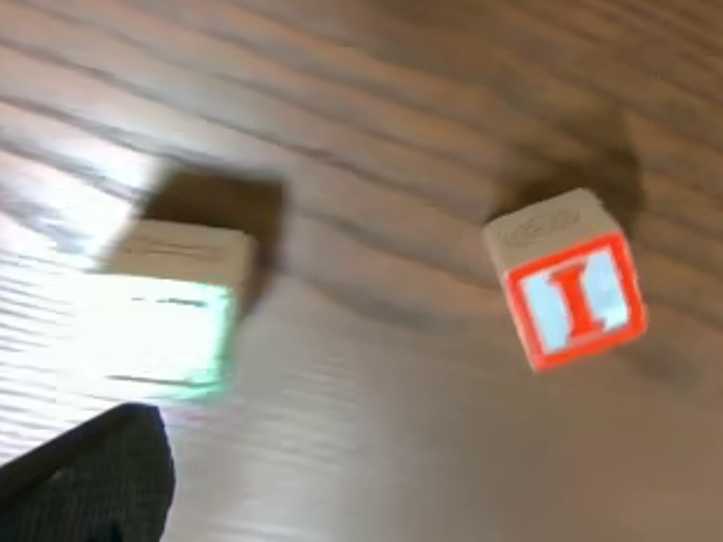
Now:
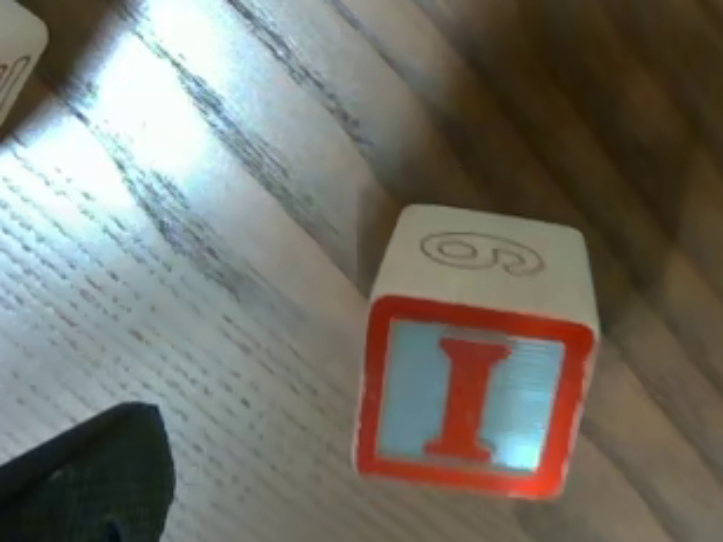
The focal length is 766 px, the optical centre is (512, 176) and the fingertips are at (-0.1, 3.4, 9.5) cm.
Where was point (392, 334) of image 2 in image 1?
[523, 288]
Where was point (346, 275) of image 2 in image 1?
[473, 282]
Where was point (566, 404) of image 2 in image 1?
[626, 277]
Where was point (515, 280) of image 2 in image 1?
[568, 229]
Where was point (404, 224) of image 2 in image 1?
[492, 235]
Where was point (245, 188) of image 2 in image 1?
[392, 265]
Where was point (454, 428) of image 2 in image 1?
[577, 319]
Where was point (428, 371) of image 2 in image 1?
[550, 297]
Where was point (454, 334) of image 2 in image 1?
[552, 272]
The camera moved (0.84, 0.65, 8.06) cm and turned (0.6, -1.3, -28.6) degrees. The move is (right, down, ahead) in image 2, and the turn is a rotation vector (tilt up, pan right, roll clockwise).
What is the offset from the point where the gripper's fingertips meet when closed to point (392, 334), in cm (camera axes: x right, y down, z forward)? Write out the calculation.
In image 1: (523, 288)
Lens distortion: small
Without the rotation = (523, 288) rotated by (-0.6, 1.3, 28.6) degrees = (483, 292)
Shift in x = 483 - 392 = 91 px
Pixels from centre = 483 - 512 = -29 px
Depth = (focal length * move right - pixels from centre * move ahead) / shift = (766 * 0.84 - (-29) * 8.06) / 91 = (643.44 - (-233.74)) / 91 = 877.18 / 91 = 9.6 cm
Right of the camera = (x - centre x) * depth / focal length = (392 - 512) * 9.6 / 766 = -1.5 cm
Down from the camera = (y - centre y) * depth / focal length = (334 - 176) * 9.6 / 766 = 2.0 cm
Offset = (right, down, depth) - fingertips = (-1.5, 2.0, 9.6) - (-0.1, 3.4, 9.5) = (-1.4, -1.4, 0.1) cm
Would the fingertips close on that exact spot? maybe
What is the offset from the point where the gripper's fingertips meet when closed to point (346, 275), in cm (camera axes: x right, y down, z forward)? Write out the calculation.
In image 1: (473, 282)
Lens distortion: small
Without the rotation = (473, 282) rotated by (-0.6, 1.3, 28.6) degrees = (442, 262)
Shift in x = 442 - 346 = 96 px
Pixels from centre = 442 - 512 = -70 px
Depth = (focal length * move right - pixels from centre * move ahead) / shift = (766 * 0.84 - (-70) * 8.06) / 96 = (643.44 - (-564.2)) / 96 = 1207.64 / 96 = 12.6 cm
Right of the camera = (x - centre x) * depth / focal length = (346 - 512) * 12.6 / 766 = -2.7 cm
Down from the camera = (y - centre y) * depth / focal length = (275 - 176) * 12.6 / 766 = 1.6 cm
Offset = (right, down, depth) - fingertips = (-2.7, 1.6, 12.6) - (-0.1, 3.4, 9.5) = (-2.6, -1.8, 3.1) cm
Would the fingertips close on that exact spot? no
